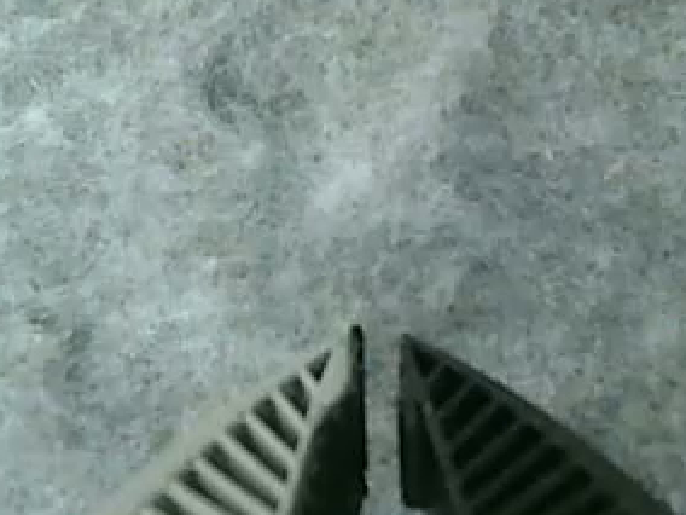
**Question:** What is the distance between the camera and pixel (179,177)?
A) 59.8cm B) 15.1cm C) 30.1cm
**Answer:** B

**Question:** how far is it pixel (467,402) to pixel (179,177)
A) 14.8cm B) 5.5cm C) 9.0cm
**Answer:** B

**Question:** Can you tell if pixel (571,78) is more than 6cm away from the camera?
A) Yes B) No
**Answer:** A

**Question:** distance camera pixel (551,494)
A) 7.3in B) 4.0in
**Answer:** B

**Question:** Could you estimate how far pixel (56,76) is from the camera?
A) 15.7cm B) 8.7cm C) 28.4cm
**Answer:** A

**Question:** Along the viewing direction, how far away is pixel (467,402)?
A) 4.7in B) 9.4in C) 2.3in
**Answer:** A

